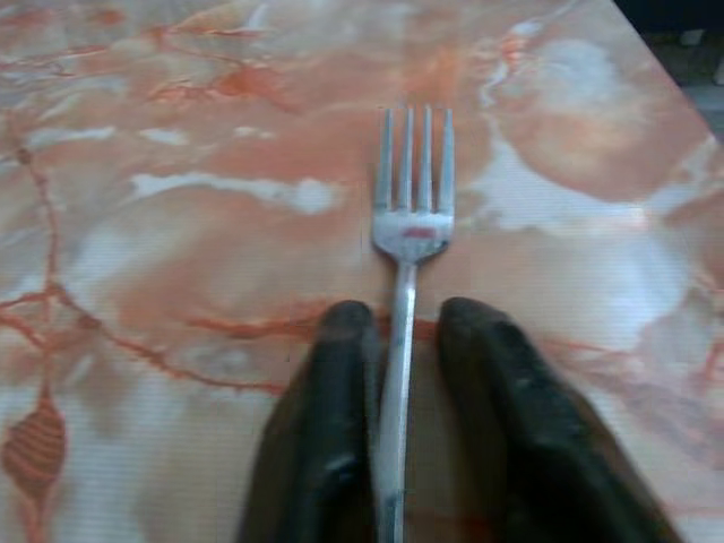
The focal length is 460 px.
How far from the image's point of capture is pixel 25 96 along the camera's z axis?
198 mm

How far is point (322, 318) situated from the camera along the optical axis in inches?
4.16

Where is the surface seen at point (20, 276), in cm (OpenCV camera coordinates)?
(-9.7, 0.2, 13.0)

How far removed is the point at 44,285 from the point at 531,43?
0.193 m

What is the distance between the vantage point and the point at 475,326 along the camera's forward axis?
0.300 ft

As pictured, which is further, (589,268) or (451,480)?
(589,268)

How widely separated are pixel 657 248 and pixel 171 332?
0.403ft

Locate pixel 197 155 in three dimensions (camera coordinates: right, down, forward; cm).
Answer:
(-5.7, -3.9, 15.8)

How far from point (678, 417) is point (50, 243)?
16.6 cm

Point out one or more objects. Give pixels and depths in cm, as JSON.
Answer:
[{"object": "silver fork", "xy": [413, 226], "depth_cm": 12.4}]

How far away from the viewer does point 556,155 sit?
0.139 meters

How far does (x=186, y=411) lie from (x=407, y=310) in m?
0.054

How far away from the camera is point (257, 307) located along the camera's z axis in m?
0.114

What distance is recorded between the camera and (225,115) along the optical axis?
17.2cm

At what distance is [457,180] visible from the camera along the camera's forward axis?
0.136 meters

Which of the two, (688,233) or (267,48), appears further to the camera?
(267,48)

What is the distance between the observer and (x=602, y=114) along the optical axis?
150mm

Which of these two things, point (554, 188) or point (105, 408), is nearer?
point (105, 408)
